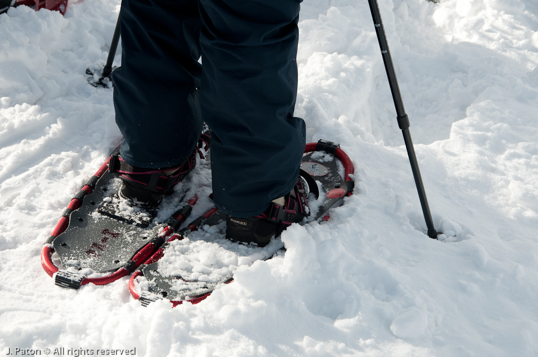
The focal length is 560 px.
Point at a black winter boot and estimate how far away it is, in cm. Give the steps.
Location: (270, 218)
Endpoints: (228, 238), (305, 199)
Apparent size = sqrt((305 - 228)^2 + (238 - 199)^2) = 86 px
Real size: about 18.5 cm
Depth = focal length * real size / apparent size = 560 * 18.5 / 86 = 120.5 cm
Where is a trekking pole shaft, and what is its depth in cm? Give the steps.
Location: (111, 51)
Endpoints: (106, 76), (118, 15)
Apparent size = sqrt((118 - 106)^2 + (76 - 15)^2) = 62 px
Real size: about 18.1 cm
Depth = focal length * real size / apparent size = 560 * 18.1 / 62 = 163.5 cm
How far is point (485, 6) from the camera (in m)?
2.198
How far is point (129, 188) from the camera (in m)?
1.258
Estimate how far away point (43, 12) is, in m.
1.673
